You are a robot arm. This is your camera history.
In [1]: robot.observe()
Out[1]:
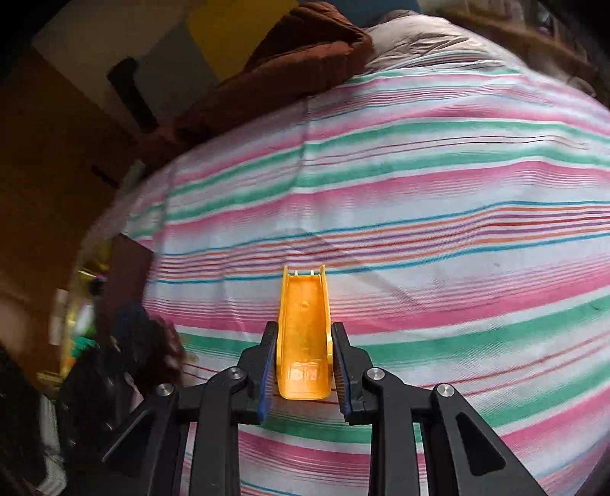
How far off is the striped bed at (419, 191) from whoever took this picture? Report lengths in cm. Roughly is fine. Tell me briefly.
That's 14 centimetres.
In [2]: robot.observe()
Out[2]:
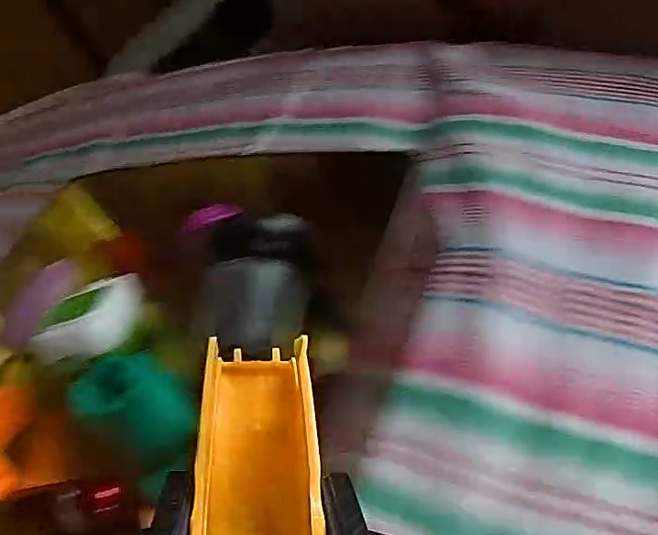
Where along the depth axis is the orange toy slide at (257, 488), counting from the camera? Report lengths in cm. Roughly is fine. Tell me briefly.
It's roughly 10 centimetres from the lens.
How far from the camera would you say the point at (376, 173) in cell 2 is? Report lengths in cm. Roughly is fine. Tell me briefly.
Estimated at 27 centimetres.
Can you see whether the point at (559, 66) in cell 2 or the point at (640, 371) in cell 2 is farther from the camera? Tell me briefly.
The point at (559, 66) in cell 2, by depth.
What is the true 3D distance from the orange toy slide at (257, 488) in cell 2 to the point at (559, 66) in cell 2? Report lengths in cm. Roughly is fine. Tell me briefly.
36 centimetres
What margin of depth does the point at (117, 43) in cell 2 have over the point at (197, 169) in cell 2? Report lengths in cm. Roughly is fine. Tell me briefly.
95 centimetres, approximately.
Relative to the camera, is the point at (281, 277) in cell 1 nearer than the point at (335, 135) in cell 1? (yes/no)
yes
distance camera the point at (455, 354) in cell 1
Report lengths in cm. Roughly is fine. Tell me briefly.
It's 10 centimetres away.
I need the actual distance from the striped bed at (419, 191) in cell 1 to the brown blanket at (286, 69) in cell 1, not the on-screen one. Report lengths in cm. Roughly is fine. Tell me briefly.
approx 22 centimetres
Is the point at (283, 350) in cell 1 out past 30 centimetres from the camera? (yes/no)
no
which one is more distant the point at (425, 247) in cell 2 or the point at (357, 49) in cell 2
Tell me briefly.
That's the point at (357, 49) in cell 2.
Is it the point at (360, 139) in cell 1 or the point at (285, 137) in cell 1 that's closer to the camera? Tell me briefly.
The point at (360, 139) in cell 1, I think.
